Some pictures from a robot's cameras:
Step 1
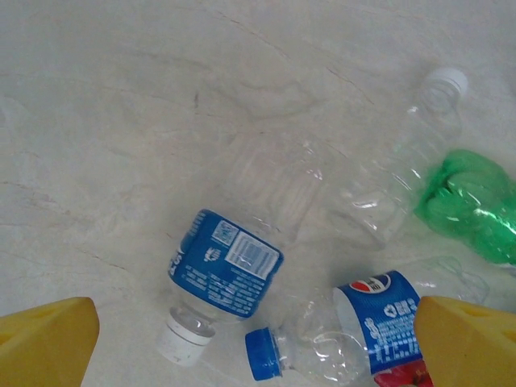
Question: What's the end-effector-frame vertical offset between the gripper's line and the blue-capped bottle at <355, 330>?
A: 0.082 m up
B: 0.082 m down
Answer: B: 0.082 m down

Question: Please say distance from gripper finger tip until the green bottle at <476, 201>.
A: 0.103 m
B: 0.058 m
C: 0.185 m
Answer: C: 0.185 m

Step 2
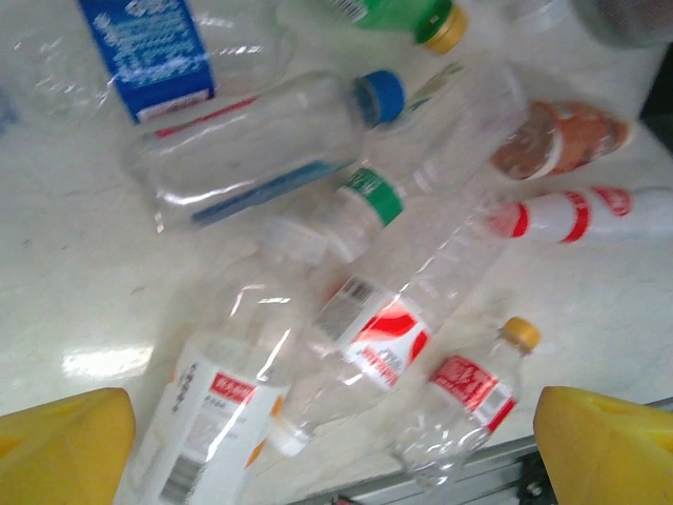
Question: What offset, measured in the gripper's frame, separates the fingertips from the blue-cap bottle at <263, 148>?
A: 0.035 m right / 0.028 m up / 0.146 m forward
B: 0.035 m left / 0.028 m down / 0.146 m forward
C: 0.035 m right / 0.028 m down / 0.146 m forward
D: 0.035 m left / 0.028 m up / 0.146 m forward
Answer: D: 0.035 m left / 0.028 m up / 0.146 m forward

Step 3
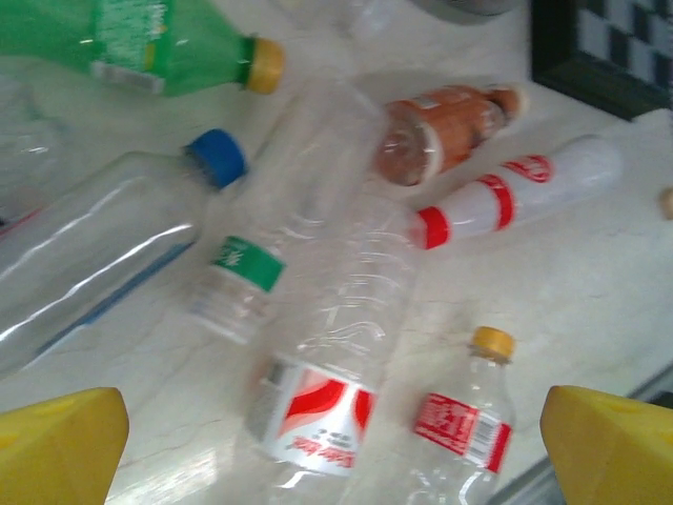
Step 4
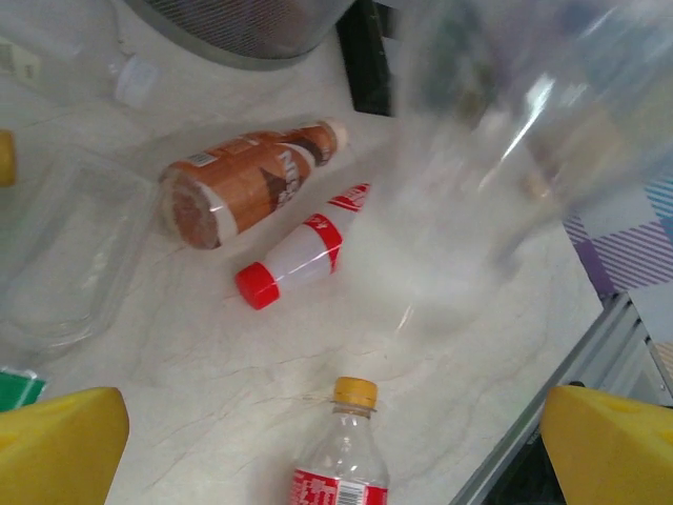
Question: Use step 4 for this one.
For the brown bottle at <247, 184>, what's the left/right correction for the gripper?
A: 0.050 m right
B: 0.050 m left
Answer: B: 0.050 m left

